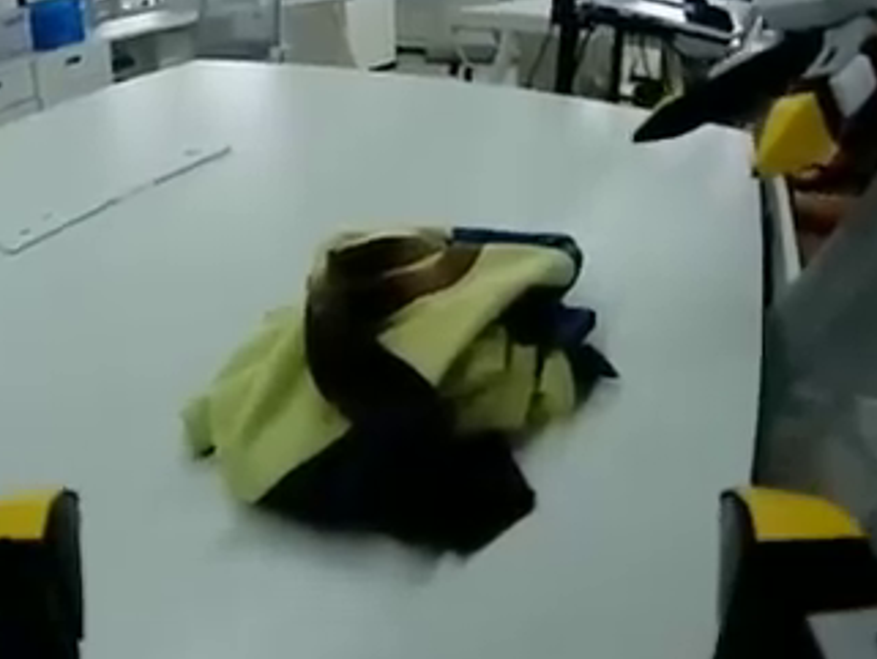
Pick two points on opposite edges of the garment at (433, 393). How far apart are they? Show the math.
Actual size ≈ 12.4 cm
Edge pixels: (309, 287), (518, 467)
Apparent size = √((518 - 309)² + (467 - 287)²) = 276 px
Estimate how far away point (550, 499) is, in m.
0.23
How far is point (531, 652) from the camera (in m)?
0.17
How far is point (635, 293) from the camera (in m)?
0.38
